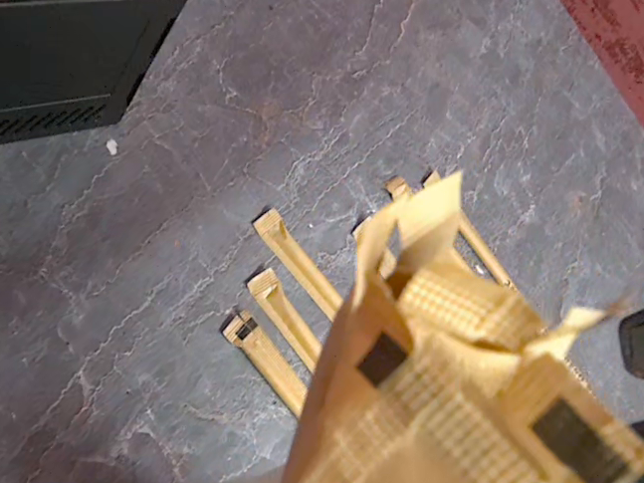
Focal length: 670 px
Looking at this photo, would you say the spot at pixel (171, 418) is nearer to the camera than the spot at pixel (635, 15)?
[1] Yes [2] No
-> 1
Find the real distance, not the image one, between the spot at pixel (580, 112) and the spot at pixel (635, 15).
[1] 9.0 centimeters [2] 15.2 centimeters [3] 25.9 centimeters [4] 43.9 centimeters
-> 2
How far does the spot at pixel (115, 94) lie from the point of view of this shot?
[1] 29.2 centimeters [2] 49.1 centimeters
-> 1
